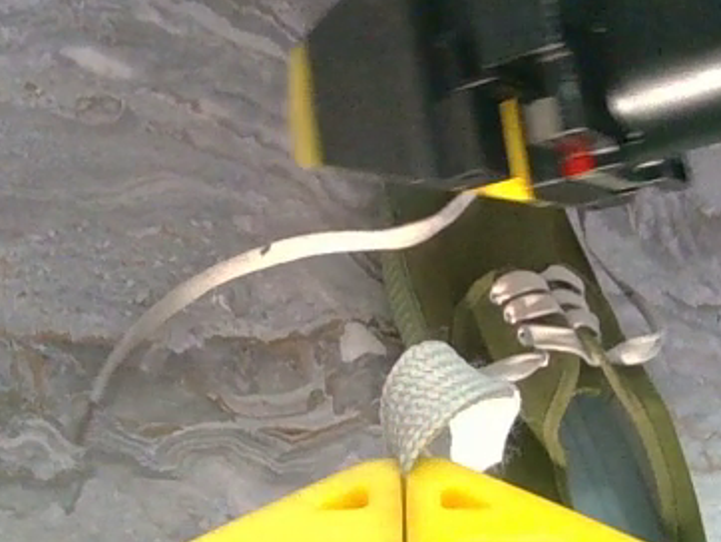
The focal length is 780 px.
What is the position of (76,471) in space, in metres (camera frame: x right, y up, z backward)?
(-0.104, -0.073, -0.297)

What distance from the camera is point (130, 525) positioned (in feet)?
0.973

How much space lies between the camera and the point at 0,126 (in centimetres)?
33.8

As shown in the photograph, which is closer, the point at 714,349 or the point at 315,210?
the point at 315,210

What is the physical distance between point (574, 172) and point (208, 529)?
204 millimetres

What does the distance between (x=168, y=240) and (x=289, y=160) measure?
0.074 meters

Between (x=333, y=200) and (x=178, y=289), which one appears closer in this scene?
(x=178, y=289)

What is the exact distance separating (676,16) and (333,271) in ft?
0.727

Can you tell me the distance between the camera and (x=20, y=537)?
28.3cm

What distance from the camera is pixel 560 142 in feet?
0.559

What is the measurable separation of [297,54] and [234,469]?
17.7 cm

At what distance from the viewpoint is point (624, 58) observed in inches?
6.93

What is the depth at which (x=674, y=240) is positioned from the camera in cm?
45.2

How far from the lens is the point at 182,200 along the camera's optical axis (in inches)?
13.93

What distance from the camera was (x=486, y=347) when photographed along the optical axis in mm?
327

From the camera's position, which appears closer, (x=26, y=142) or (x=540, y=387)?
(x=540, y=387)

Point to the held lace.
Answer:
[439, 403]

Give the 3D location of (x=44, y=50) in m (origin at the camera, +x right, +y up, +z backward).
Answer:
(-0.146, 0.102, -0.359)
